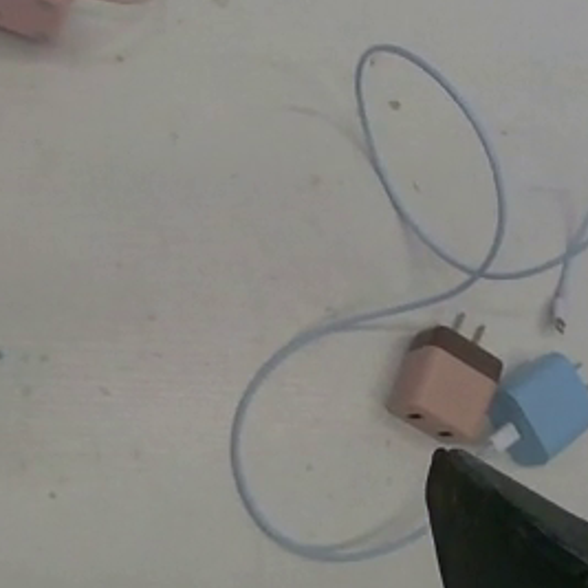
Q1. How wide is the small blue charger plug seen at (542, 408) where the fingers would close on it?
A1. I'd say 0.056 m.

